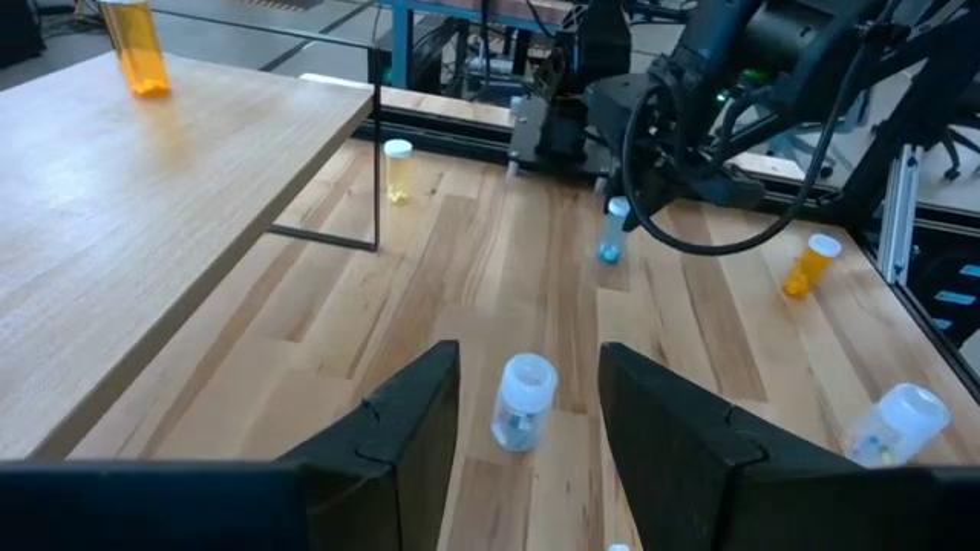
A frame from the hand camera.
**Question:** If a push sent the yellow bottle seen at <150, 74> sliding toward the white cap seen at <529, 383>, which direction would it head from the camera's viewpoint, left or right?
[A] right [B] left
**Answer:** A

**Question:** If you were aiming the camera, would you swing it right or left to put the yellow bottle seen at <150, 74> dead centre?
[A] right [B] left
**Answer:** B

